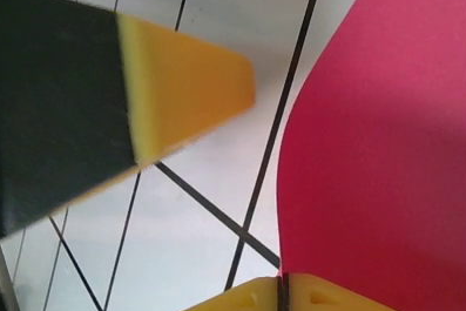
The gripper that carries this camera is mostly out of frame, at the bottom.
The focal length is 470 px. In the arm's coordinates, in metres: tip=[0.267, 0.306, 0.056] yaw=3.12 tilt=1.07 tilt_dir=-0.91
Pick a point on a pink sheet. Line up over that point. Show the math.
Pink sheet: pixel (464, 178)
Spot straight below the gripper: (397, 293)
Gap right in the picture ≈ 0.021 m
Gap up in the picture ≈ 0.026 m
Picture right, in the arm's axes = (cos(yaw), sin(yaw)) = (cos(3.12), sin(3.12)) = (-1.000, 0.022)
Picture up, in the arm's axes = (-sin(yaw), cos(yaw)) = (-0.022, -1.000)
Move = gap right * picture right + gap up * picture up = 0.021 * (-1.000, 0.022) + 0.026 * (-0.022, -1.000) = (-0.022, -0.026) m
Target = tip + move = (0.267, 0.306) + (-0.022, -0.026) = (0.245, 0.280) m
Length of the move = sqrt((-0.022)^2 + (-0.026)^2) = 0.034 m
Lined up before moving (within 0.02 m)? 0.034 >= 0.02, so no
